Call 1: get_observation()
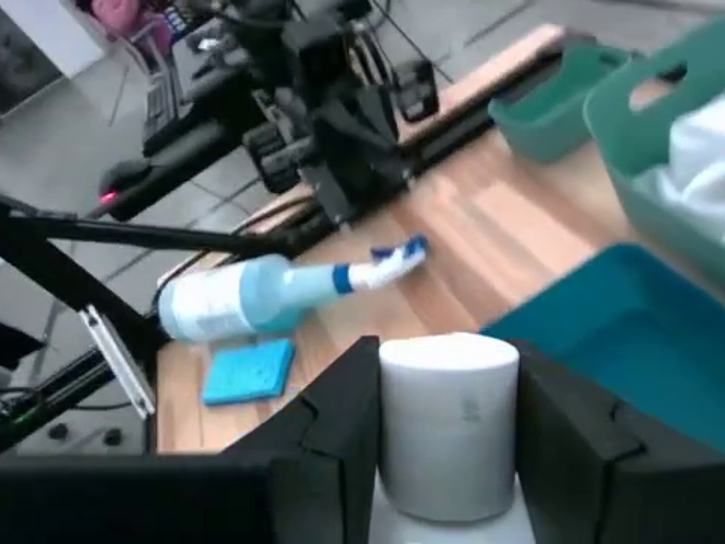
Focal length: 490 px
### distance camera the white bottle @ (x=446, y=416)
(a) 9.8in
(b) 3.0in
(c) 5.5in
(b) 3.0in

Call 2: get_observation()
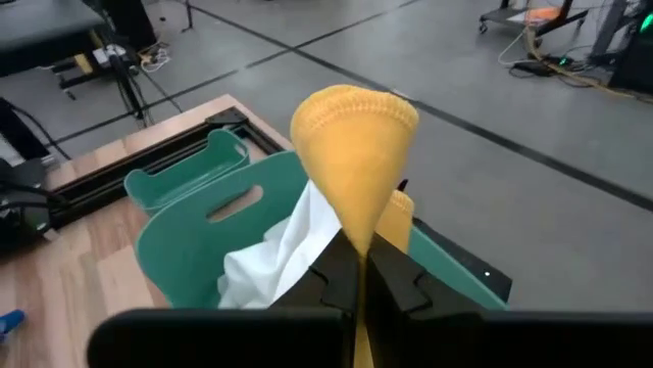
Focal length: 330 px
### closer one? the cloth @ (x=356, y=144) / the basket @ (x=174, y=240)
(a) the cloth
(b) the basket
(a) the cloth

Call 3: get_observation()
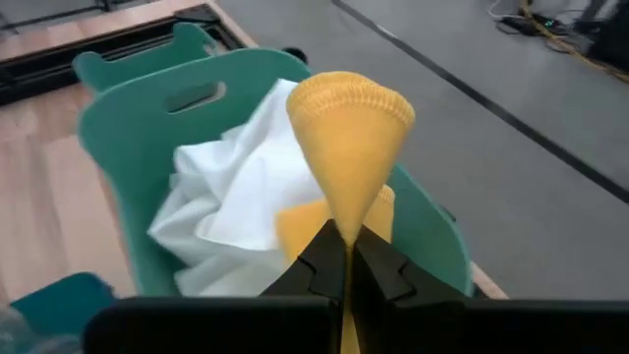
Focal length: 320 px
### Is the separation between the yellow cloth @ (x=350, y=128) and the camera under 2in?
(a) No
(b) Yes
(a) No

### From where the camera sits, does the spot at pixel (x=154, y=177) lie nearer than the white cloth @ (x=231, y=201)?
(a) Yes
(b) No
(b) No

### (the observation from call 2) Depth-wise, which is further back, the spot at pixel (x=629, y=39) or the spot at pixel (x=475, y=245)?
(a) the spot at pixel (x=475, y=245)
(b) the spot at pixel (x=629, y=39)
(b) the spot at pixel (x=629, y=39)

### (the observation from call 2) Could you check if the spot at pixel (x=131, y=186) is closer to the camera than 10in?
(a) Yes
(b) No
(b) No

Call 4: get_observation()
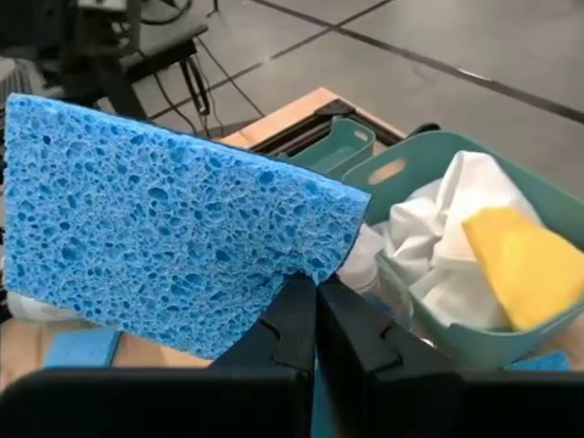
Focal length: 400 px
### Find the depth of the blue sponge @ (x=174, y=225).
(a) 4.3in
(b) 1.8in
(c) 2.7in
(a) 4.3in

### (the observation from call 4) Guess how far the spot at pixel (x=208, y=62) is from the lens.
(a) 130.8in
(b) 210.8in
(a) 130.8in

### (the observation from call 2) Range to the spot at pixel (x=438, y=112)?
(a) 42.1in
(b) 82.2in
(b) 82.2in

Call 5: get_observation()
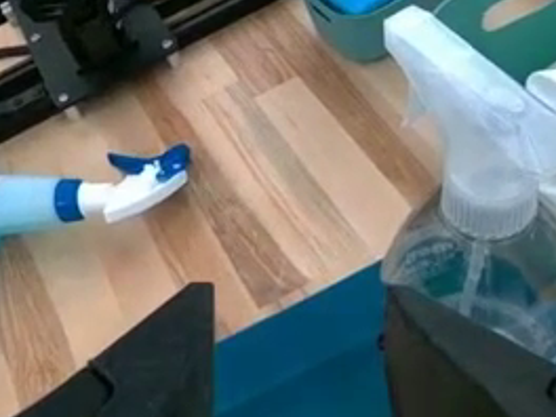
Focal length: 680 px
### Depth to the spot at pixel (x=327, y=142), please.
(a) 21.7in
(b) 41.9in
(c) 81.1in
(a) 21.7in

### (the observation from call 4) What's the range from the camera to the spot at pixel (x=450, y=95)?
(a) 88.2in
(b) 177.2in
(a) 88.2in

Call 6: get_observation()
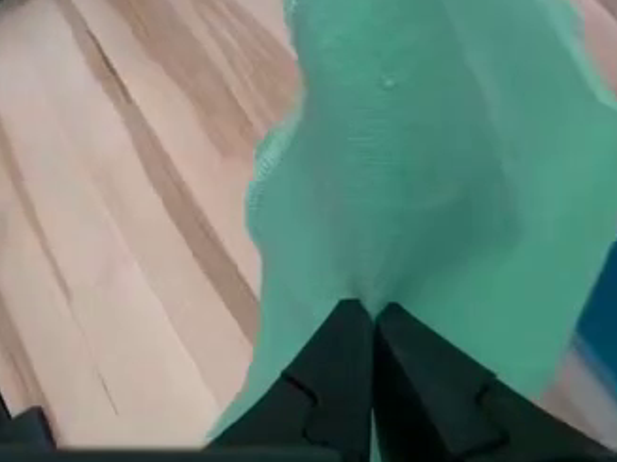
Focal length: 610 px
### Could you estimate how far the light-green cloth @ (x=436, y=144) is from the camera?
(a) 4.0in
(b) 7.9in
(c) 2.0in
(a) 4.0in

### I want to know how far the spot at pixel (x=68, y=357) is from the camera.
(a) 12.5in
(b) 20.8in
(a) 12.5in

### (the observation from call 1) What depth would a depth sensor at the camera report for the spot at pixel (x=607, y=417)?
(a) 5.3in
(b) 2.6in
(b) 2.6in

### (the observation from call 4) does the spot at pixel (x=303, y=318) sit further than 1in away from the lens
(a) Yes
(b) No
(a) Yes

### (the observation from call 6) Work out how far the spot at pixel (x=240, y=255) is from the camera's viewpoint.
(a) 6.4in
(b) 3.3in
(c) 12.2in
(c) 12.2in

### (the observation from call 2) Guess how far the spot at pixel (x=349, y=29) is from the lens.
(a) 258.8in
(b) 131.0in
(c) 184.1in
(b) 131.0in

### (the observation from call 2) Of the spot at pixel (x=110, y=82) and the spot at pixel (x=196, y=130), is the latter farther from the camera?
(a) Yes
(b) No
(b) No

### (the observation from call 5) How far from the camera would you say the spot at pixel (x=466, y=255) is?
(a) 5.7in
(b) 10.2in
(b) 10.2in

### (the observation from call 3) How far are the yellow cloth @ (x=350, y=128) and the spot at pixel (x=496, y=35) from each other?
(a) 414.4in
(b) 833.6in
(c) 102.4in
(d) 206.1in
(c) 102.4in

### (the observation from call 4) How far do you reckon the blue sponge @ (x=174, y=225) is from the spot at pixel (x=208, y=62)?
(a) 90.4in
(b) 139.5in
(b) 139.5in

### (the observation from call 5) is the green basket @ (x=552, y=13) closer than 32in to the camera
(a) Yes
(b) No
(a) Yes

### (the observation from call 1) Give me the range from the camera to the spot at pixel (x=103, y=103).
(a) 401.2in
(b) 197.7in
(b) 197.7in

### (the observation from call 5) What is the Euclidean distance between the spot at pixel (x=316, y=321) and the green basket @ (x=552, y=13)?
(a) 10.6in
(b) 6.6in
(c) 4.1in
(a) 10.6in

